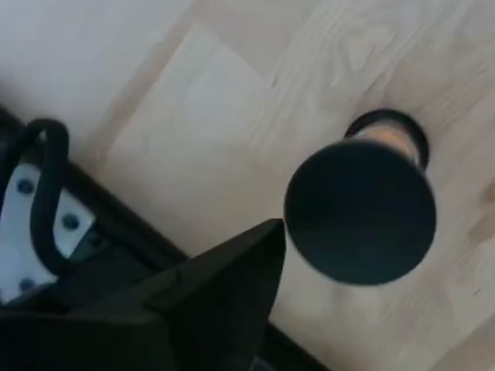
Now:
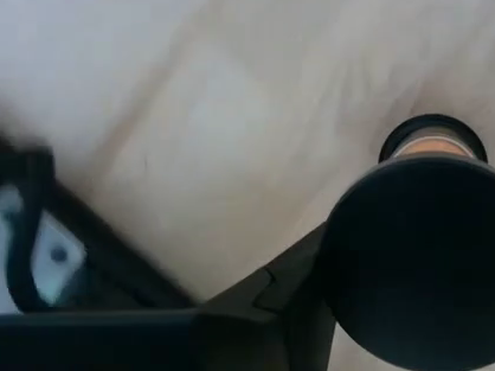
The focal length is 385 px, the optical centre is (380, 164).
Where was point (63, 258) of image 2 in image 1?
[75, 225]
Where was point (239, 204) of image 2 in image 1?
[232, 177]
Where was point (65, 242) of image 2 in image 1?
[77, 210]
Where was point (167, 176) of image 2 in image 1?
[166, 151]
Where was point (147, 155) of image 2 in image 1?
[147, 133]
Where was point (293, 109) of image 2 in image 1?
[279, 91]
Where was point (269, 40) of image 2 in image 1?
[257, 29]
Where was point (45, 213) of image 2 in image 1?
[55, 185]
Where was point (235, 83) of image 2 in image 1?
[227, 68]
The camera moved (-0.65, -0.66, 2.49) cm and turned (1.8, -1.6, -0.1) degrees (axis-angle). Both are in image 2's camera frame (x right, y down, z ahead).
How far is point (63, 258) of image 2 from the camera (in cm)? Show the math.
Match in image 1: (75, 225)
Lens distortion: too large to triangulate
Estimated depth: about 18.6 cm
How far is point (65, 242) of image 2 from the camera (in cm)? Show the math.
Match in image 1: (77, 210)
Lens distortion: too large to triangulate
Estimated depth: about 18.5 cm
